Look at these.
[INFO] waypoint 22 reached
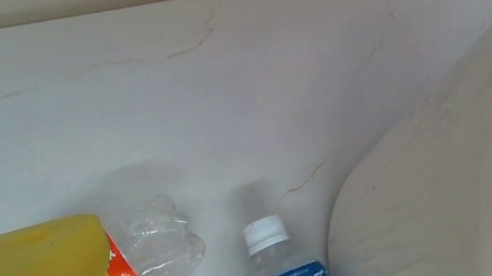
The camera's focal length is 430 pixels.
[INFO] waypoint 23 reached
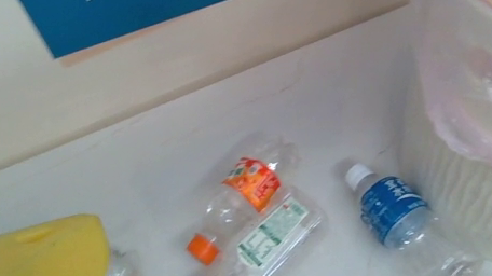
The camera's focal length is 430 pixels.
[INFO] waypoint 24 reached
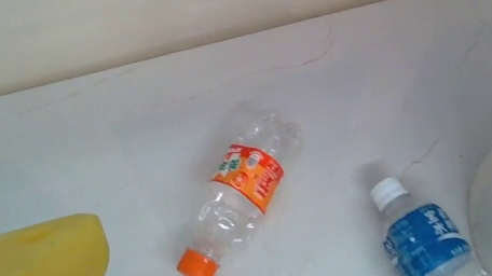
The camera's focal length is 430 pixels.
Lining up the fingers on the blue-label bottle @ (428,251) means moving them 3.6 in right and 7.7 in down.
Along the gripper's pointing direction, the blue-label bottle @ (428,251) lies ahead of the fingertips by 6.8 in.
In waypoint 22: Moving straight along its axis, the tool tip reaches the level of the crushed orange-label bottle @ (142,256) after 4.8 in.
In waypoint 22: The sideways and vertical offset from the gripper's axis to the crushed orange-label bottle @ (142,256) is 4.3 in left and 5.8 in down.
